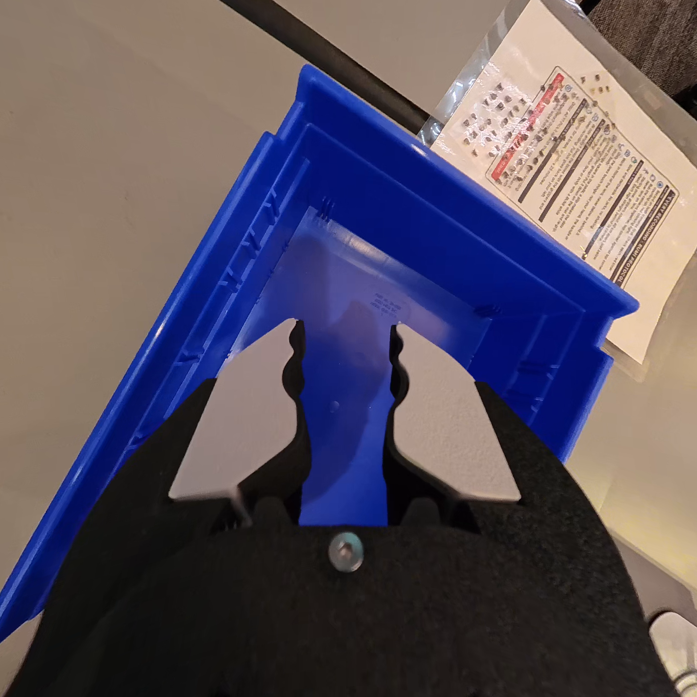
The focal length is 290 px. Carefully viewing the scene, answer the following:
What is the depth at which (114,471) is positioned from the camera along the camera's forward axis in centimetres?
14.3

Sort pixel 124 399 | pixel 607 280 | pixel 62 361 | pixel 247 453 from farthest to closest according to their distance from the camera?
1. pixel 62 361
2. pixel 607 280
3. pixel 124 399
4. pixel 247 453

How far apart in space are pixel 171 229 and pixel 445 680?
0.26 meters

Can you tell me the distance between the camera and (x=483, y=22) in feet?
0.82

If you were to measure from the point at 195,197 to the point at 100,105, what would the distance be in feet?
0.27

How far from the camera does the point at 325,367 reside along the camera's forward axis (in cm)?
23.5

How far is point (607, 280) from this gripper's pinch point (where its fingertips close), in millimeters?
147

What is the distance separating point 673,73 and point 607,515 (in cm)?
181.4

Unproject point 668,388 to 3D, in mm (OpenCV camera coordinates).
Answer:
(336, 42, 307)

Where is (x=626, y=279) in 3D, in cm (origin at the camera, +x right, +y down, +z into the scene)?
(27.3, -6.8, 28.7)

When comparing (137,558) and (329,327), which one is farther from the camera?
(329,327)

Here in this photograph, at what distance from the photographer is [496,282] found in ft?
0.68

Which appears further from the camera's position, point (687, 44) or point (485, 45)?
point (687, 44)

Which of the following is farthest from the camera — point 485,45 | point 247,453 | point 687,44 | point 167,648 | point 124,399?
point 687,44

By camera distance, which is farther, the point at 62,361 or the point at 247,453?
the point at 62,361

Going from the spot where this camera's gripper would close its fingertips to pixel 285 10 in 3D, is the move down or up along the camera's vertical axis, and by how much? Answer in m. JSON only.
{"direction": "up", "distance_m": 0.243}

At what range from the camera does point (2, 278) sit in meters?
0.20

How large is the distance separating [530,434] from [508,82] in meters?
0.33

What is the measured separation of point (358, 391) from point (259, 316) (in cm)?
9.9

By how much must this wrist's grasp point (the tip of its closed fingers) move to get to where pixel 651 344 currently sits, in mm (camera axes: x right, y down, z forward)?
(307, 6, 153)

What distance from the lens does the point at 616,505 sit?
0.33m

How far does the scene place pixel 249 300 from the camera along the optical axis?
206mm

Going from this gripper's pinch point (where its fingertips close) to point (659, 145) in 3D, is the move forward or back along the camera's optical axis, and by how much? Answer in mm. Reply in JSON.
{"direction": "forward", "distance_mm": 144}

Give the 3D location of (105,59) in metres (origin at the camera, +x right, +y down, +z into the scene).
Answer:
(-0.166, -0.197, 0.199)

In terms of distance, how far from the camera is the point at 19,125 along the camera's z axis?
19.2cm

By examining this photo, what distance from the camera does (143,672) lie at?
0.04 metres

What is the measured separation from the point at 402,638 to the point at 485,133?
329 millimetres
